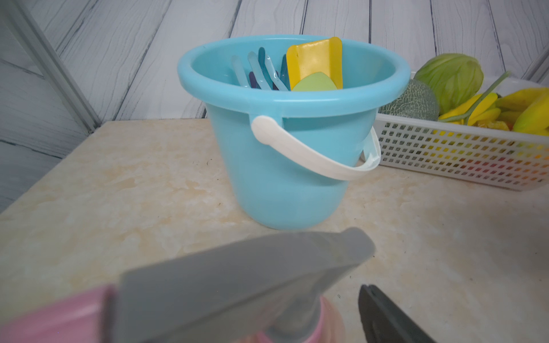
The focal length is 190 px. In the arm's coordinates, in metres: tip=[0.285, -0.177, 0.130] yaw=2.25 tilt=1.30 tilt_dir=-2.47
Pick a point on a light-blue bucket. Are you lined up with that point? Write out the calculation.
Light-blue bucket: pixel (315, 131)
Where the gripper would land if it went straight down: (274, 338)
Offset right in the image ≈ 0.022 m
Offset up in the image ≈ 0.083 m
Image right, in the arm's axes = (cos(yaw), sin(yaw)) = (cos(2.25), sin(2.25)) = (-0.628, 0.778)
Image up, in the arm's axes = (-sin(yaw), cos(yaw)) = (-0.778, -0.628)
Move = offset right × image right + offset up × image up = 0.022 × (-0.628, 0.778) + 0.083 × (-0.778, -0.628) = (-0.078, -0.035) m
Target = tip + move = (0.285, -0.177) + (-0.078, -0.035) = (0.207, -0.212) m
Length of the move = √((-0.078)² + (-0.035)²) = 0.085 m
Lined up (within 0.02 m)? 0.085 ≥ 0.02, so no
